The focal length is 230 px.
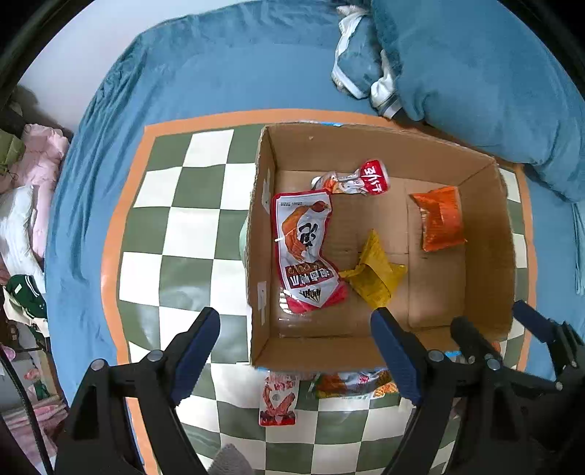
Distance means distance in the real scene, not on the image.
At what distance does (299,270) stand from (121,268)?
28.3 cm

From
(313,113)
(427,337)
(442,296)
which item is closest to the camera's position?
(427,337)

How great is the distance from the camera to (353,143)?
244 millimetres

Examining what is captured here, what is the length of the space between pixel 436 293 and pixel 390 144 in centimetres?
23.4

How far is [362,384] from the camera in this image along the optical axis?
26.5 centimetres

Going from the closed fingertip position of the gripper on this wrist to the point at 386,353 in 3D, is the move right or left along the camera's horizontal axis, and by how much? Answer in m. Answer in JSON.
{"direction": "right", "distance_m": 0.040}

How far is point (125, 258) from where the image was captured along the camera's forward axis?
0.929 ft

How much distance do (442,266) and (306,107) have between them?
360 millimetres

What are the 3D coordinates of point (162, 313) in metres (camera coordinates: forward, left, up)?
(0.279, 0.193, -0.096)

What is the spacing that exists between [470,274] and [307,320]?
11.11 inches

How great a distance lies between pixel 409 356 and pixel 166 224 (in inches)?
13.51

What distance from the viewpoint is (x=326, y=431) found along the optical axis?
10.52 inches

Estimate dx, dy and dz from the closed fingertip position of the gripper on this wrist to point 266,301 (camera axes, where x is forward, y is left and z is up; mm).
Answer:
(144, 35, -32)

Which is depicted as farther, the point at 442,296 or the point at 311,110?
the point at 311,110

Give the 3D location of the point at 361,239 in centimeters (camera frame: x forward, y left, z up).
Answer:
(30.9, -9.5, 1.3)

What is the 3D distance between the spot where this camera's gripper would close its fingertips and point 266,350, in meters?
0.14

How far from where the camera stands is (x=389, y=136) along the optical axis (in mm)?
221

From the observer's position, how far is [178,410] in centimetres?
27.4

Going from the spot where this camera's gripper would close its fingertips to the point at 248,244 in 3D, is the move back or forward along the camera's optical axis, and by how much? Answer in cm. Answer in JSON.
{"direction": "forward", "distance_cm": 7.3}

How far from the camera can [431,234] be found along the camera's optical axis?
0.28 m

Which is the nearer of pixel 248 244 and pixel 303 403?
pixel 248 244

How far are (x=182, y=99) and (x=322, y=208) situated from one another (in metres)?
0.39

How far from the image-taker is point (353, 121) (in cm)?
33.4

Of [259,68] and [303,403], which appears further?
[259,68]

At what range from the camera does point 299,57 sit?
1.187 feet

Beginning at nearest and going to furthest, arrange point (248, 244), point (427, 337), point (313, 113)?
point (248, 244) < point (427, 337) < point (313, 113)

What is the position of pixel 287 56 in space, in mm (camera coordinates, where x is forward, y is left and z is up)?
(363, 16, 426)
